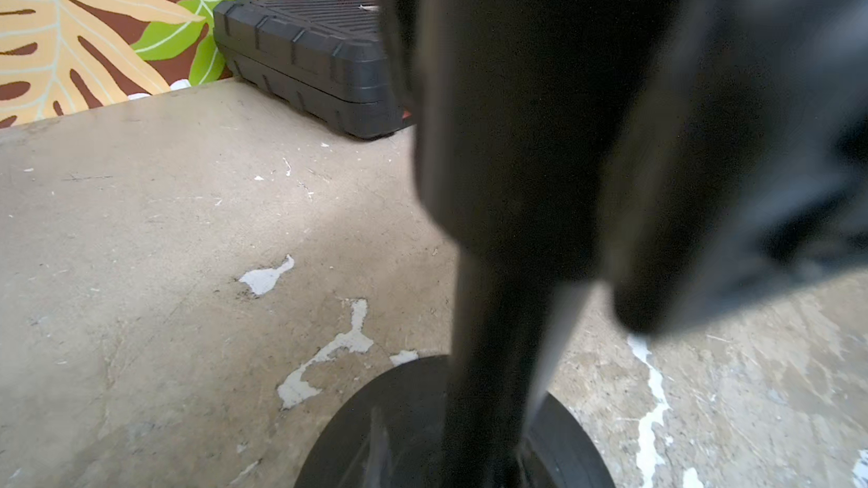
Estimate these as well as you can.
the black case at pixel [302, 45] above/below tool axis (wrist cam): Up: 9.8 cm.
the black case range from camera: 31.7 cm.
